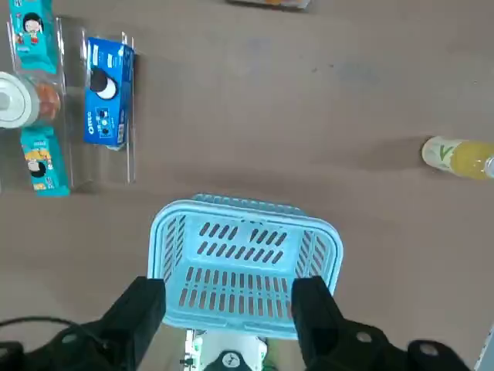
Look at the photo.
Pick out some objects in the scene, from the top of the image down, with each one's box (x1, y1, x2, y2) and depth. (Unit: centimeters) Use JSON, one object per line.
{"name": "teal snack package", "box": [9, 0, 58, 74], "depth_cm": 44.6}
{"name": "clear plastic tray", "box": [0, 17, 136, 192], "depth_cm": 62.7}
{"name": "blue Oreo box", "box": [83, 38, 134, 148], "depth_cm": 51.3}
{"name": "clear jar with white lid", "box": [0, 72, 61, 128], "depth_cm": 43.1}
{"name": "teal snack package", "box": [21, 127, 70, 196], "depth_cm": 49.8}
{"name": "yellow juice bottle", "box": [421, 137, 494, 179], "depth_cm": 50.0}

